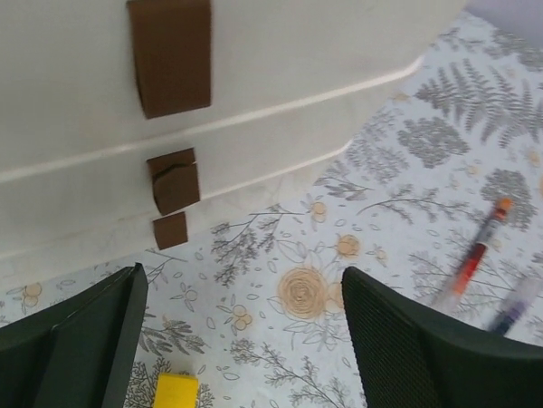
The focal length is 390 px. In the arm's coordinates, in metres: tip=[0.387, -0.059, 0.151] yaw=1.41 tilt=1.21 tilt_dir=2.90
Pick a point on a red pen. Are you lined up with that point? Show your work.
Red pen: at (457, 283)
Spot straight below the gripper: (200, 308)
Offset right in the picture ~ 0.211 m
Offset up in the picture ~ 0.025 m
Picture right, in the arm's axes = (cos(yaw), sin(yaw)) = (cos(1.41), sin(1.41)) = (0.160, 0.987)
Picture up, in the arm's axes = (-sin(yaw), cos(yaw)) = (-0.987, 0.160)
Move = offset right * picture right + offset up * picture up = 0.211 * (0.160, 0.987) + 0.025 * (-0.987, 0.160) = (0.009, 0.212) m
Goal = tip + move = (0.387, -0.059) + (0.009, 0.212) = (0.396, 0.153) m
Distance to move = sqrt(0.009**2 + 0.212**2) = 0.212 m
Lined up (within 0.02 m)? 0.212 >= 0.02, so no
